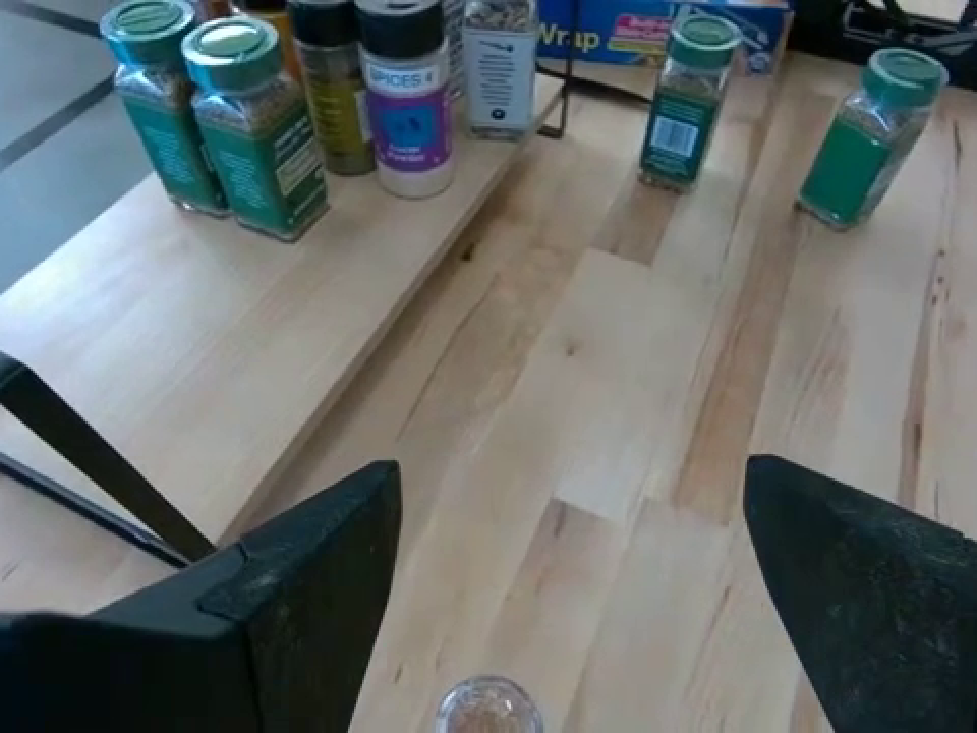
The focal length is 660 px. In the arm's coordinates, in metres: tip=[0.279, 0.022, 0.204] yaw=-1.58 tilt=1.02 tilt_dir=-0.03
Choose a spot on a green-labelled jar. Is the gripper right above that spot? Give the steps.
Green-labelled jar: at (882, 115)
Spot straight below the gripper: (524, 701)
Offset right in the image ≈ 0.220 m
Offset up in the image ≈ 0.311 m
Image right, in the arm's axes = (cos(yaw), sin(yaw)) = (cos(-1.58), sin(-1.58)) = (-0.009, -1.000)
Image up, in the arm's axes = (-sin(yaw), cos(yaw)) = (1.000, -0.009)
Move = offset right * image right + offset up * image up = 0.220 * (-0.009, -1.000) + 0.311 * (1.000, -0.009) = (0.309, -0.223) m
Target = tip + move = (0.279, 0.022) + (0.309, -0.223) = (0.588, -0.201) m
Distance to move = sqrt(0.309^2 + (-0.223)^2) = 0.381 m
Lined up (within 0.02 m)? 0.381 >= 0.02, so no
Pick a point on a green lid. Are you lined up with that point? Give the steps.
Green lid: at (231, 47)
Spot straight below the gripper: (524, 701)
Offset right in the image ≈ -0.135 m
Offset up in the image ≈ 0.255 m
Image right, in the arm's axes = (cos(yaw), sin(yaw)) = (cos(-1.58), sin(-1.58)) = (-0.009, -1.000)
Image up, in the arm's axes = (-sin(yaw), cos(yaw)) = (1.000, -0.009)
Move = offset right * image right + offset up * image up = -0.135 * (-0.009, -1.000) + 0.255 * (1.000, -0.009) = (0.256, 0.133) m
Target = tip + move = (0.279, 0.022) + (0.256, 0.133) = (0.535, 0.155) m
Distance to move = sqrt(0.256^2 + 0.133^2) = 0.288 m
Lined up (within 0.02 m)? 0.288 >= 0.02, so no
